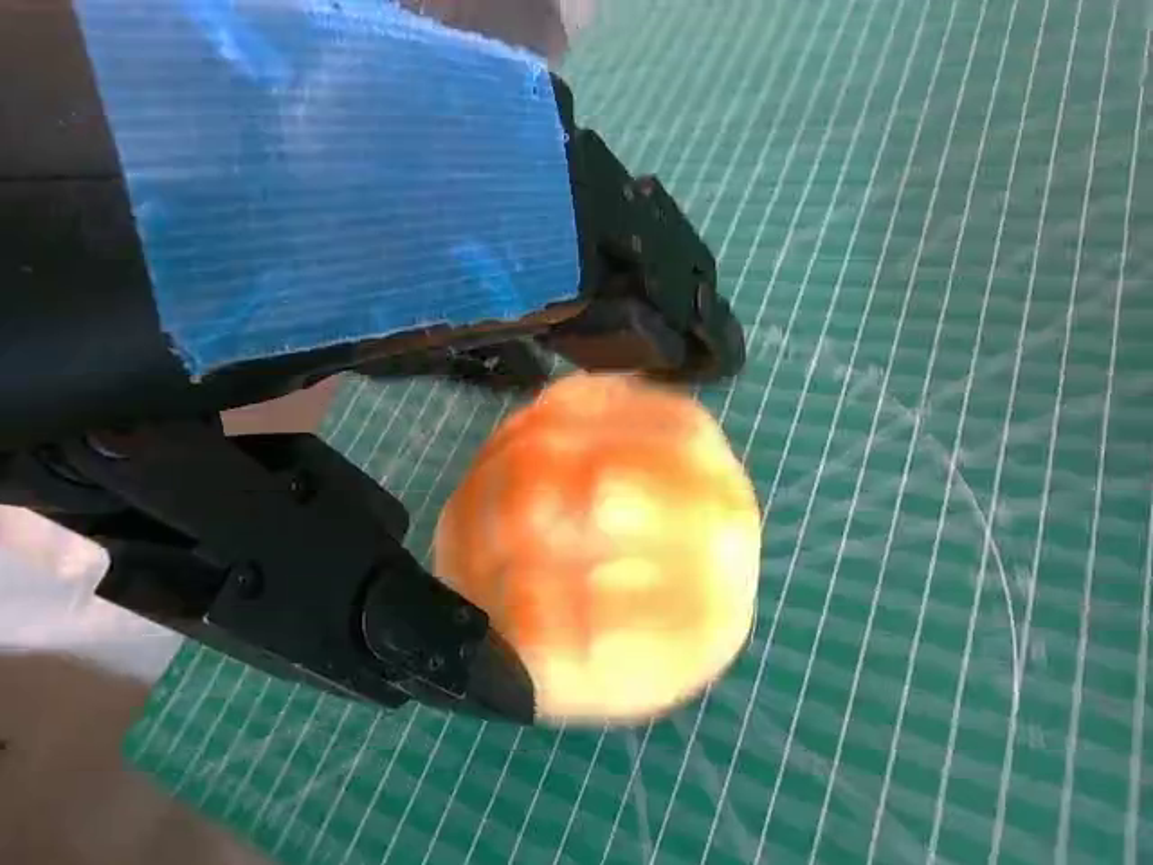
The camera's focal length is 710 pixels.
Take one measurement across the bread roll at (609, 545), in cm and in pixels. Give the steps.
Physical size ≈ 7.4 cm
Opposite edges: (515, 411), (709, 687)
Size in the image = sqrt((709 - 515)^2 + (687 - 411)^2) = 337 px
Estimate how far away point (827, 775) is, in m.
0.14
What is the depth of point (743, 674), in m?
0.16
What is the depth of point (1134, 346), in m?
0.17
